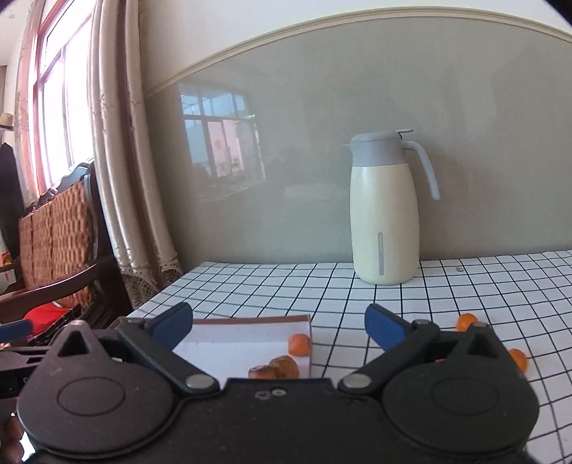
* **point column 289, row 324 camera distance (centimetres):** 34.7
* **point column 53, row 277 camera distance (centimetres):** 91.2
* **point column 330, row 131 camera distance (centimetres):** 52.1
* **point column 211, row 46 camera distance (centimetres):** 55.0
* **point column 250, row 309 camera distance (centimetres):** 46.4
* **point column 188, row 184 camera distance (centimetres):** 69.9
